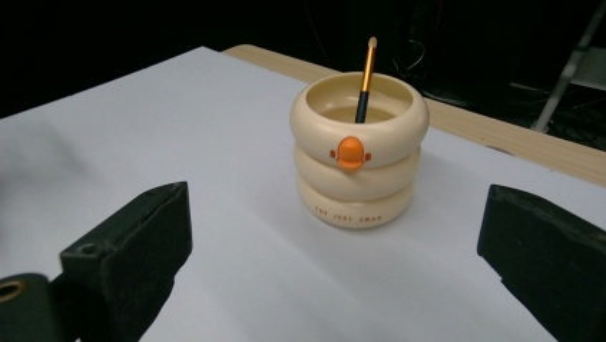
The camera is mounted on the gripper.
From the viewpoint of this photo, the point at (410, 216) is 26.4 cm away.
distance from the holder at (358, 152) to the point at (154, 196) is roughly 14.2 cm
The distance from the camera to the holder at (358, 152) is 19.8 cm.
